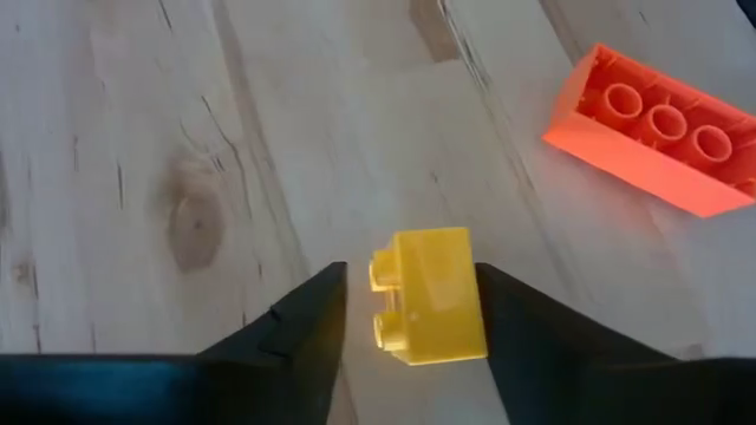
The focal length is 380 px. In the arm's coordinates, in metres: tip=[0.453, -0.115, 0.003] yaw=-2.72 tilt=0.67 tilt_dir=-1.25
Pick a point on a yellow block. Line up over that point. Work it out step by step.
Yellow block: pixel (431, 293)
Spot straight below the gripper: (416, 282)
Gap right in the image ≈ 0.001 m
Gap up in the image ≈ -0.005 m
Image right, in the arm's axes = (cos(yaw), sin(yaw)) = (cos(-2.72), sin(-2.72)) = (-0.912, -0.409)
Image up, in the arm's axes = (-sin(yaw), cos(yaw)) = (0.409, -0.912)
Move = gap right × image right + gap up × image up = 0.001 × (-0.912, -0.409) + (-0.005) × (0.409, -0.912) = (-0.003, 0.004) m
Target = tip + move = (0.453, -0.115) + (-0.003, 0.004) = (0.450, -0.111) m
Distance to move = √((-0.003)² + 0.004²) = 0.005 m
Lined up before moving (within 0.02 m)? 0.005 < 0.02, so yes
